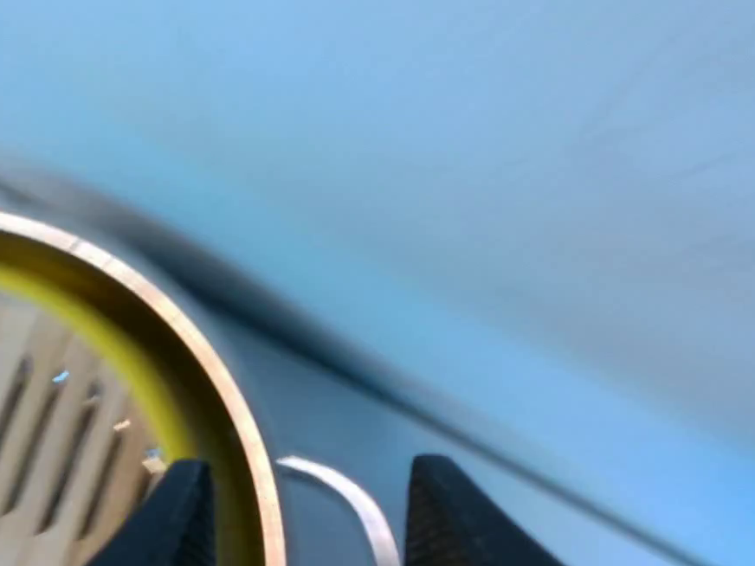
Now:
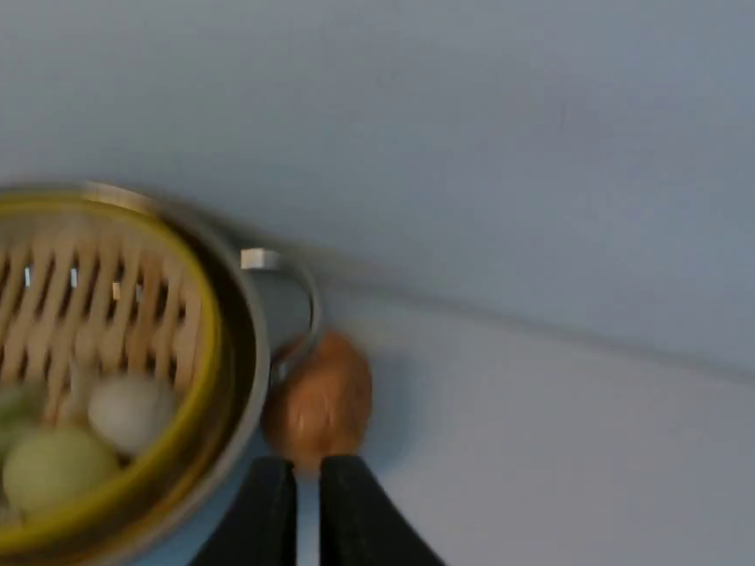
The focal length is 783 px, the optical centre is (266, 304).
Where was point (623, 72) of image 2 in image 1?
out of view
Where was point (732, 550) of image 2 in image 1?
out of view
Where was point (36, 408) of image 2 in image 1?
out of view
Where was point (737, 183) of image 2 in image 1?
out of view
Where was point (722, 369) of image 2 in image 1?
out of view
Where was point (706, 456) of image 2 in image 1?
out of view
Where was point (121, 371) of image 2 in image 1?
out of view
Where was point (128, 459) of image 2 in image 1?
out of view
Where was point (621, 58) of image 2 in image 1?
out of view
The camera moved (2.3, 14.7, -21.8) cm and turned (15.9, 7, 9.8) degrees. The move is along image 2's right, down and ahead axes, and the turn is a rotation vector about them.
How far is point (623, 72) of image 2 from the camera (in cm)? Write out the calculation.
Match in image 1: out of view, so can't triangulate
Estimated depth ≈ 33.2 cm
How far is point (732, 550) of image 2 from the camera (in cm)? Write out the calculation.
Match in image 1: out of view, so can't triangulate
Estimated depth ≈ 42.0 cm
